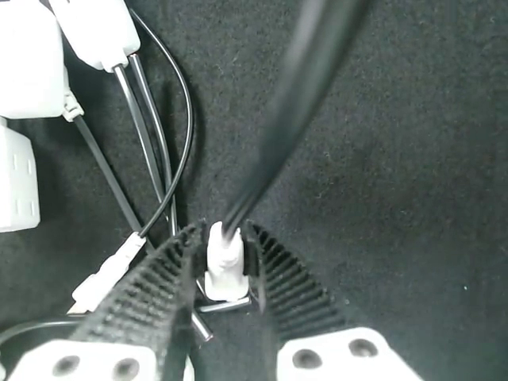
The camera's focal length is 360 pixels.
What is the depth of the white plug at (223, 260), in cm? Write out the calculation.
True size ≈ 1.2 cm
Edges: (207, 260), (244, 262)
Apparent size = √((244 - 207)² + (262 - 260)²) = 37 px
Distance from the camera = focal length · true size / apparent size = 360 · 1.2 / 37 = 11.7 cm
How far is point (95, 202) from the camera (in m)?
0.186
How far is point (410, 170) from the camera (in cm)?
16.9
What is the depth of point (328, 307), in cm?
9.0
